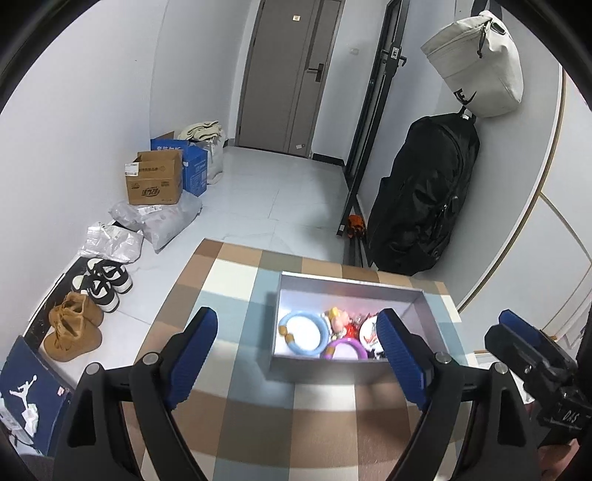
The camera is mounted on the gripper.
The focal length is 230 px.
Give me the depth of the point at (372, 190).
48.6 inches
What's the z-distance of the black backpack near (422, 196) from the camera?
17.3 inches
I'm trying to tell which is farther from the camera, the grey open box near (352, 285) or the checked tablecloth near (228, 281).
the checked tablecloth
